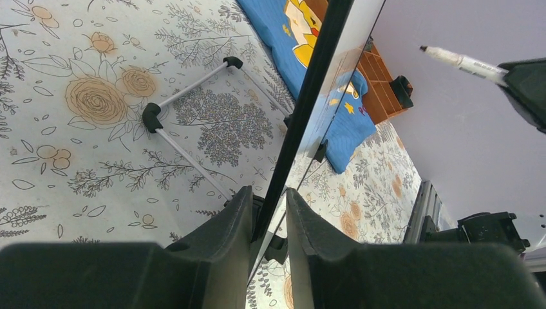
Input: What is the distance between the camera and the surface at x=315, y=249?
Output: ~3 in
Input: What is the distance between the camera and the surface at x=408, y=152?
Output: ~33 in
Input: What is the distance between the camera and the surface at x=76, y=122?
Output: ~7 in
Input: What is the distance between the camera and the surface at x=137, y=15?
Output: ~10 in
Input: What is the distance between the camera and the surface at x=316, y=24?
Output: ~22 in
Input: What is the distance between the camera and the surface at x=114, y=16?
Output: ~9 in
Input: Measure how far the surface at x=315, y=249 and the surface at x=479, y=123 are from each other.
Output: ~34 in
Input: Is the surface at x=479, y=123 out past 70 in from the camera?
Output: no
